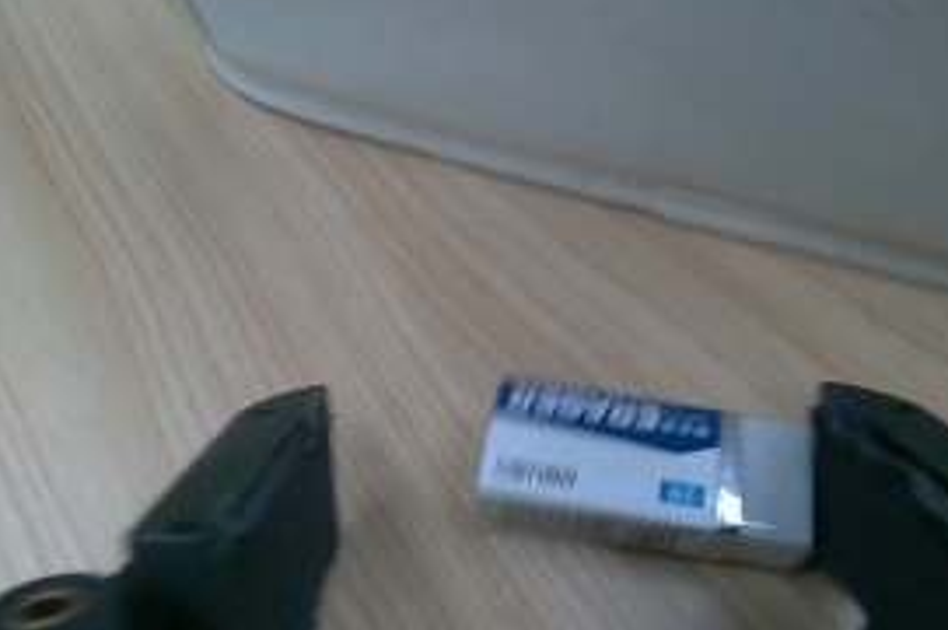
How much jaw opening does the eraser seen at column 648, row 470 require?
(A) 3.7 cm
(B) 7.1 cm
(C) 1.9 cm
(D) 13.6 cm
C
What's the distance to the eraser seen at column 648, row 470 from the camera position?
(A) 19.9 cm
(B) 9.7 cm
B
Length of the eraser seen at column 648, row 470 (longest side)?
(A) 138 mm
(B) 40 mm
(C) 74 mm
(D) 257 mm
B
